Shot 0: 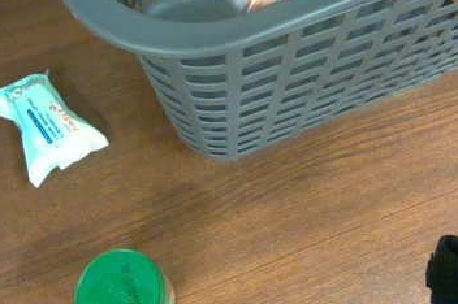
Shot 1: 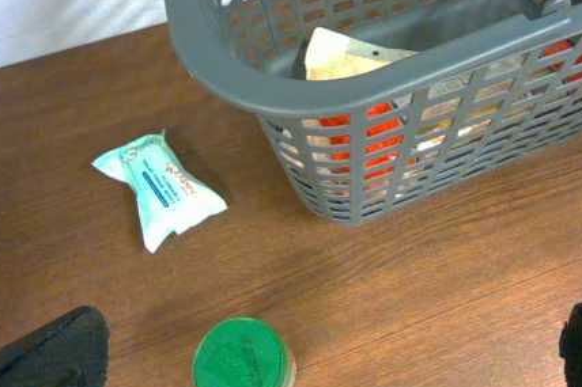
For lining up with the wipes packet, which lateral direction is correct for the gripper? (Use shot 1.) left
